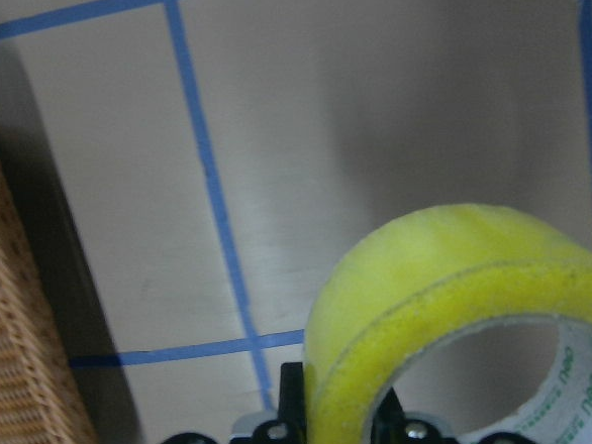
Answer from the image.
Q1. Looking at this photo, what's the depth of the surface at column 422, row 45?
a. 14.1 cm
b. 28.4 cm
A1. b.

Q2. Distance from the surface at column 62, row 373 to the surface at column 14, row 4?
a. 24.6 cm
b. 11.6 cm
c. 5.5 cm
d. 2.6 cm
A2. a.

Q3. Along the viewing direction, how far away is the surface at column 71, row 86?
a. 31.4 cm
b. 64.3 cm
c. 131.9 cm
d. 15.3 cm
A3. a.

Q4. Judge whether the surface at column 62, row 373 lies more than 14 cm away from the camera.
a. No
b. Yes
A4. b.

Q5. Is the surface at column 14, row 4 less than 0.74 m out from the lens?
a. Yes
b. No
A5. a.

